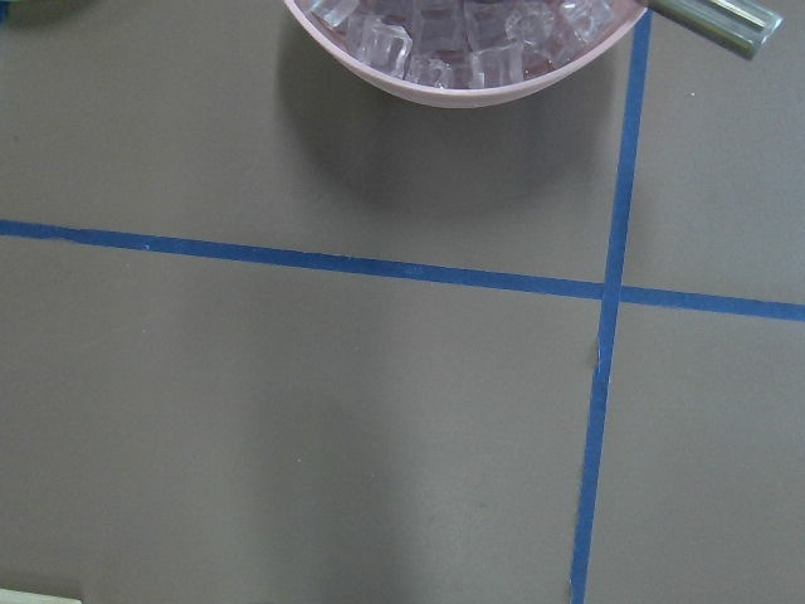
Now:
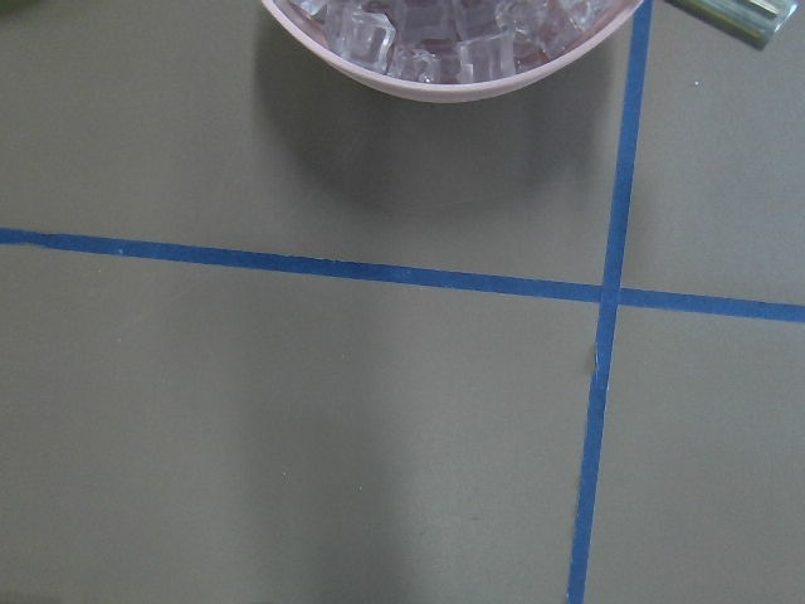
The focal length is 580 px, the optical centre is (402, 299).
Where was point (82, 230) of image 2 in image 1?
[111, 227]
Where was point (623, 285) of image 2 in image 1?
[624, 283]
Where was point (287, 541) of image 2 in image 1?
[301, 526]
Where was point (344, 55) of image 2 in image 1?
[364, 63]
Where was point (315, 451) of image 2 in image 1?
[329, 439]
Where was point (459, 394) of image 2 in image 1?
[467, 386]
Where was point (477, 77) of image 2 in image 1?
[488, 84]
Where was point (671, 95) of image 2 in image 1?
[669, 104]
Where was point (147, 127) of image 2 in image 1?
[175, 130]
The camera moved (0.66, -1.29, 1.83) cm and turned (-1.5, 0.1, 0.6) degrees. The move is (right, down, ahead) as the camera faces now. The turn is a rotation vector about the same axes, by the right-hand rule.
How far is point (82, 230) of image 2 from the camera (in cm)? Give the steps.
In image 1: (111, 227)
Lens distortion: small
Corrected for the turn = (111, 227) rotated by (1.5, -0.1, -0.6) degrees = (108, 215)
Parallax in x = 108 - 82 = 26 px
Pixels from centre = 108 - 402 = -294 px
Depth = (focal length * move right - pixels from centre * move ahead) / parallax = (580 * 0.66 - (-294) * 1.83) / 26 = (382.8 - (-538.02)) / 26 = 920.82 / 26 = 35.4 cm
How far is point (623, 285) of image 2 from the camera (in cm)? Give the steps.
In image 1: (624, 283)
Lens distortion: small
Corrected for the turn = (624, 283) rotated by (1.5, -0.1, -0.6) degrees = (623, 265)
Parallax in y = 265 - 285 = -20 px
Pixels from centre = 265 - 299 = -34 px
Depth = (focal length * move down - pixels from centre * move ahead) / parallax = (580 * (-1.29) - (-34) * 1.83) / (-20) = (-748.2 - (-62.22)) / (-20) = -685.98 / (-20) = 34.3 cm
